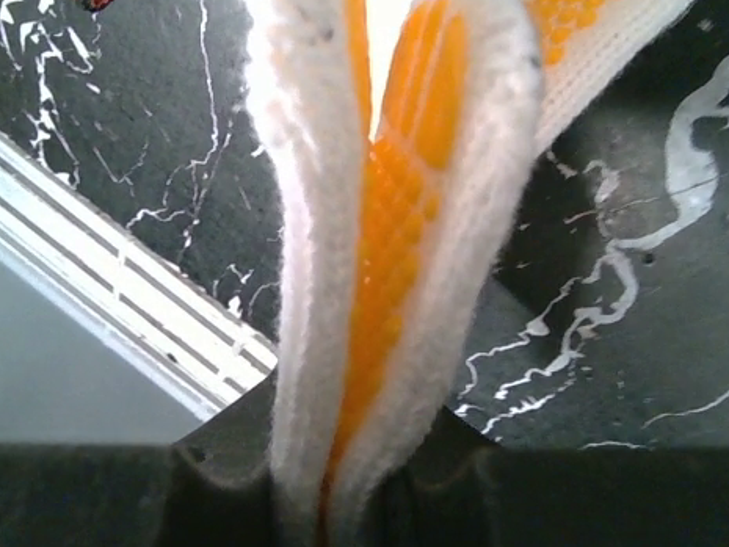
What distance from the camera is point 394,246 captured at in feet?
0.239

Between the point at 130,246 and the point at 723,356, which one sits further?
the point at 130,246

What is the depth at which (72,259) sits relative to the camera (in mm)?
320

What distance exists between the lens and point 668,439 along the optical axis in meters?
0.212

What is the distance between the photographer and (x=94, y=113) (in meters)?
0.247

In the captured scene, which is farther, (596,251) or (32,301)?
(32,301)

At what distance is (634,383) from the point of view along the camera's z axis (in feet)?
0.670

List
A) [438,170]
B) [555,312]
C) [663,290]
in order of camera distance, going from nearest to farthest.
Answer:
1. [438,170]
2. [663,290]
3. [555,312]

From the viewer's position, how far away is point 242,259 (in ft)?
0.846

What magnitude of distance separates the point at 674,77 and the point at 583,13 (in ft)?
0.109

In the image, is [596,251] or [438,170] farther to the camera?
[596,251]

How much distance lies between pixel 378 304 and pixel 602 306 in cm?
14.0

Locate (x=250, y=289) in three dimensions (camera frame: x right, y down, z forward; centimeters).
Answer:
(-5.0, 0.7, 26.7)

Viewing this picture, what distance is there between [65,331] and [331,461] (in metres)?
0.341

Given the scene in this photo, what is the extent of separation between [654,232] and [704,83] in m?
0.043

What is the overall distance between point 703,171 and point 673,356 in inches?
2.49

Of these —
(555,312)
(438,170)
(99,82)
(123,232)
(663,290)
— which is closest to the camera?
(438,170)

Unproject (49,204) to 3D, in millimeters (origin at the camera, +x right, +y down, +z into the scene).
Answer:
(-157, -34, 300)

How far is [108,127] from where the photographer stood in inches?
9.76

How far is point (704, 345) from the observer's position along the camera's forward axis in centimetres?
18.5

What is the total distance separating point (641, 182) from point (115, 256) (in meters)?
0.239

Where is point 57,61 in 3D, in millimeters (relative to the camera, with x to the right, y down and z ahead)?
(-123, -84, 239)

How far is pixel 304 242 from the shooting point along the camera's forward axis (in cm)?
6.8
